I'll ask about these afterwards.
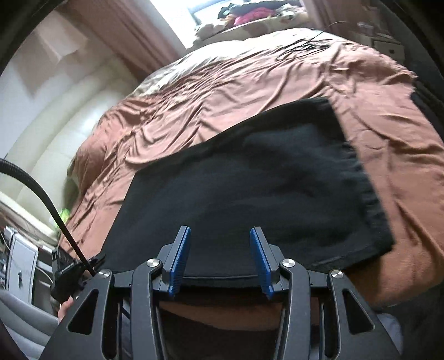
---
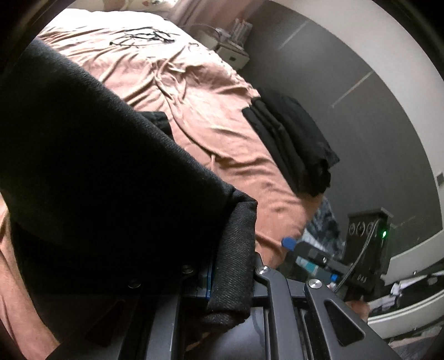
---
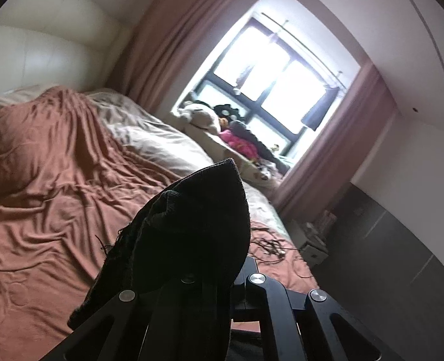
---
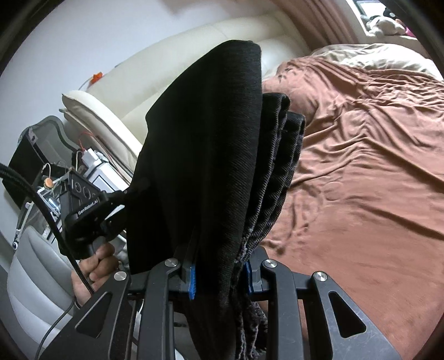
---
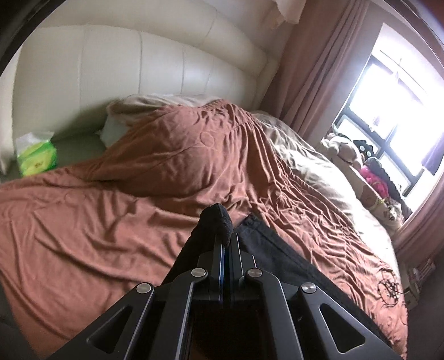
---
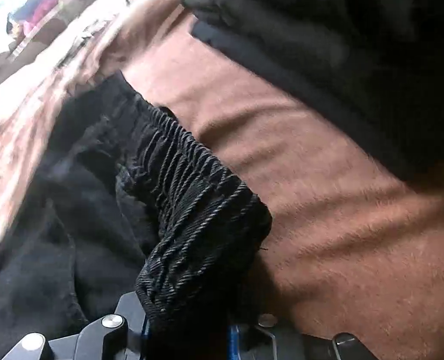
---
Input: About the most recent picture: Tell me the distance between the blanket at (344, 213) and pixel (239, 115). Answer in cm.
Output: 10.4 centimeters
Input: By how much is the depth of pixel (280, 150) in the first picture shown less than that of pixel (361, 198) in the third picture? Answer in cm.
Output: 151.7 centimeters
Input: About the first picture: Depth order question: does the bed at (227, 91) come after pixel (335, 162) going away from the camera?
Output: yes
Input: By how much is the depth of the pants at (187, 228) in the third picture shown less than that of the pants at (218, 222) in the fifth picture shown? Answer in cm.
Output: 3.3 centimeters
